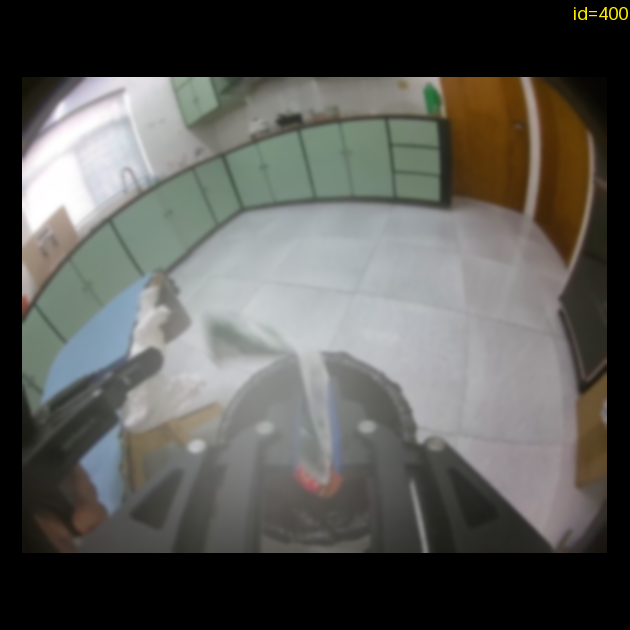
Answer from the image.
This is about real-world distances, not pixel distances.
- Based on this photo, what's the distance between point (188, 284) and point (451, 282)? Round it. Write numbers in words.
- Five feet.
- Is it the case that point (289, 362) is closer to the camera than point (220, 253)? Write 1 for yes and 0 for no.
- 1
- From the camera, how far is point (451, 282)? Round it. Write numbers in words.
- Three feet.
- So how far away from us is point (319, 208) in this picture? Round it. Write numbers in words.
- Six feet.
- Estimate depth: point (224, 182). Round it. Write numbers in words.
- Six feet.
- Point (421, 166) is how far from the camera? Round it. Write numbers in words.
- Four feet.
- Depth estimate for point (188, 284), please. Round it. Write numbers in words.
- Five feet.
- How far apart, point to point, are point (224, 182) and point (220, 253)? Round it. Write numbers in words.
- Three feet.
